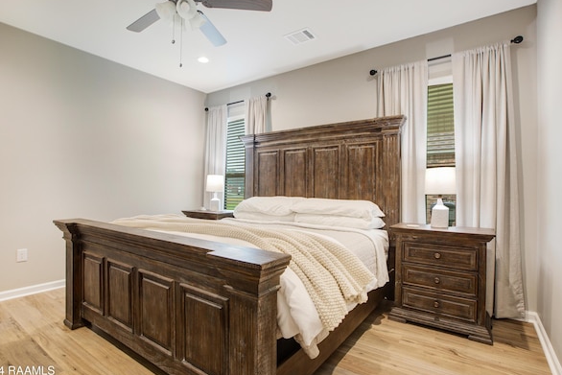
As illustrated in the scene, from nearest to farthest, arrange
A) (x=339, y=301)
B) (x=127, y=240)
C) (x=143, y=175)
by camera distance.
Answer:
1. (x=339, y=301)
2. (x=127, y=240)
3. (x=143, y=175)

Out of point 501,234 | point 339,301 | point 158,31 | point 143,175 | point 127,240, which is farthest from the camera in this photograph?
point 143,175

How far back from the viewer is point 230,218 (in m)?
3.93

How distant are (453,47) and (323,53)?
1.35 meters

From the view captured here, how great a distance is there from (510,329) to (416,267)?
87 cm

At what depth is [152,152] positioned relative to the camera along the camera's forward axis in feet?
14.3

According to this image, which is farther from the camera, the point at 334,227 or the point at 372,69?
the point at 372,69

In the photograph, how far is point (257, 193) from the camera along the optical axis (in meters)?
4.11

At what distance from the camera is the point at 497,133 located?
2.70m

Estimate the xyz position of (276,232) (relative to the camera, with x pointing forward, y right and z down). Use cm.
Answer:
(188, -3, 28)

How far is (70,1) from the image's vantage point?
2.62 meters

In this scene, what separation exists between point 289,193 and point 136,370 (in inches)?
97.2

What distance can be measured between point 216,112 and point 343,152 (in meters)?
2.45

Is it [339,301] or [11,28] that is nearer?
[339,301]

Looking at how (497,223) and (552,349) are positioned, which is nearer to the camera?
(552,349)

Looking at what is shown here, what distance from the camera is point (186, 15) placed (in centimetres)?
211

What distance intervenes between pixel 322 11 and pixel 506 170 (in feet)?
7.16

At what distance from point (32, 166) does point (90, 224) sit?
179cm

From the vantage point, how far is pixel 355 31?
10.1ft

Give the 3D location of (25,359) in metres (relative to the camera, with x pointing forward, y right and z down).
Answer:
(1.93, -1.66, 1.11)

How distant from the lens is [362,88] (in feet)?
11.5

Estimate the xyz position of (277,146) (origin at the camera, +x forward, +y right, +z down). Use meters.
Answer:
(3.98, -0.05, -0.55)

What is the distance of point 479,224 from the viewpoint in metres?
2.75
